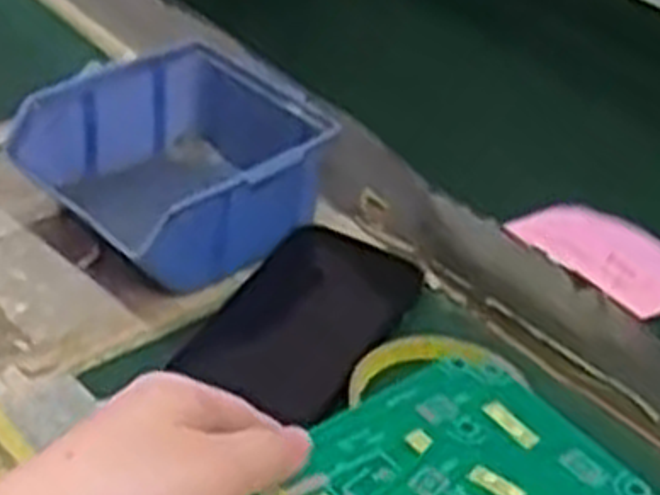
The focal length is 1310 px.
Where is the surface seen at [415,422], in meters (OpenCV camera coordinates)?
(0.031, 0.064, 0.487)

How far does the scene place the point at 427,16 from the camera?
242.0 centimetres

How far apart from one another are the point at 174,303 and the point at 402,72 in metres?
1.854

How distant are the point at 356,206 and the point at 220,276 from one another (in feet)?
0.293

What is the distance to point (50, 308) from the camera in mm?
636

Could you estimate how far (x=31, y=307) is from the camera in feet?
2.087

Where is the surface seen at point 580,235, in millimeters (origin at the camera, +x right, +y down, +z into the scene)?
(122, -6, 648)

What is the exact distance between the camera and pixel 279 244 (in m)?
0.689

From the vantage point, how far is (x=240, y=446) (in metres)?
0.412

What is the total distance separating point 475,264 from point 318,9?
1.873 m

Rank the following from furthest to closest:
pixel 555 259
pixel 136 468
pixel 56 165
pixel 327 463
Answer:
1. pixel 56 165
2. pixel 555 259
3. pixel 327 463
4. pixel 136 468

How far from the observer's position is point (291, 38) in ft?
8.143

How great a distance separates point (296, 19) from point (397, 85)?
228mm

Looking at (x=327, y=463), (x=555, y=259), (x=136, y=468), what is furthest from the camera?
(x=555, y=259)

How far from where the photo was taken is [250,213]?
655 mm

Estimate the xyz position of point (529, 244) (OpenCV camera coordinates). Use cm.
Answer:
(9.4, -0.2, 62.5)

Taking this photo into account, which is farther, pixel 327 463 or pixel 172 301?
pixel 172 301

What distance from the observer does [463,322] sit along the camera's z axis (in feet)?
2.174

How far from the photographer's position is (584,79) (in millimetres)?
2356

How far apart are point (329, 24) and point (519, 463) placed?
6.711 ft

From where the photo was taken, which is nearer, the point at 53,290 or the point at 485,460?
the point at 485,460

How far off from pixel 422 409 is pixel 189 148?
0.303 meters
